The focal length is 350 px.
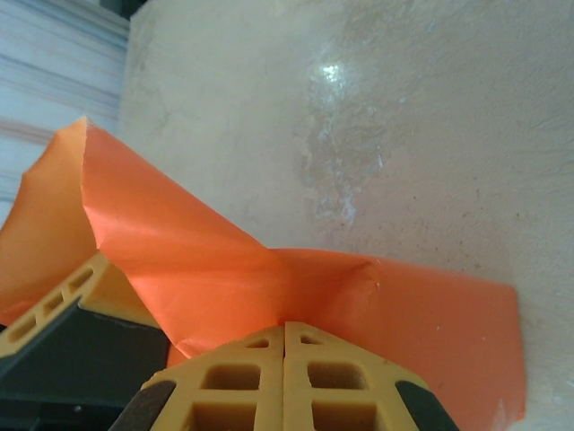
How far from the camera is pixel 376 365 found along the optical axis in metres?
0.069

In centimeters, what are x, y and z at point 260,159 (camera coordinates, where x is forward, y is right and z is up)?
(35.7, -2.5, 5.4)

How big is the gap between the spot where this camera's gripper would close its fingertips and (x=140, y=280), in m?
0.043

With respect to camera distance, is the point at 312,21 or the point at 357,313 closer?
the point at 357,313

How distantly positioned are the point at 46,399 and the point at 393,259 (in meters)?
0.202

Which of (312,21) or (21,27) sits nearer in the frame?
(312,21)

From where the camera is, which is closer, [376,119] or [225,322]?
[225,322]

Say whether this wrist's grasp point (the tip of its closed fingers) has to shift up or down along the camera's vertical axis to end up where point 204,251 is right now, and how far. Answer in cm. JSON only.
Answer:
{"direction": "up", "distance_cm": 2.5}

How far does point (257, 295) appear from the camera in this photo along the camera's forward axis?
9.1 centimetres

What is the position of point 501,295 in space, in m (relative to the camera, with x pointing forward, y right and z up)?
(0.180, 0.111, -0.042)

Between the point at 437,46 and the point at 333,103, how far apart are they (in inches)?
3.51

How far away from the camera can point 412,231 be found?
23.6cm

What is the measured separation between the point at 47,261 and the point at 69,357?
4.3 cm

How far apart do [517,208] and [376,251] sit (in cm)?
9.1

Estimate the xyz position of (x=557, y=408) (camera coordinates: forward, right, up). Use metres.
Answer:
(0.173, 0.134, -0.095)

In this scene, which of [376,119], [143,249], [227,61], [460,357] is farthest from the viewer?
[227,61]

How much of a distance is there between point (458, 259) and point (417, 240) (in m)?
0.029

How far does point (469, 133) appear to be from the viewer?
218 millimetres

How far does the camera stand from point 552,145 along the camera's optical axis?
7.39 inches

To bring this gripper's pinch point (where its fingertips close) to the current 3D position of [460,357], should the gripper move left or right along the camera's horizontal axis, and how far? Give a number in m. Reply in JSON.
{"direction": "right", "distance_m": 0.070}

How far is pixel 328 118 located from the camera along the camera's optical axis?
0.300m

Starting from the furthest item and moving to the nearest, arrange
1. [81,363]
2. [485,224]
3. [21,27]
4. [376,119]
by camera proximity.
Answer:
[21,27], [376,119], [485,224], [81,363]

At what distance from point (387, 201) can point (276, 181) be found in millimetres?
118

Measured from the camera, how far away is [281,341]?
0.080 meters

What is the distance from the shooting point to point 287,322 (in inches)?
3.58

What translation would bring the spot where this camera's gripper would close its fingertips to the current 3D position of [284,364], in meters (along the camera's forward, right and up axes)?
(-0.024, -0.001, 0.004)

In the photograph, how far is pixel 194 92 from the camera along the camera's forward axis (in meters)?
0.474
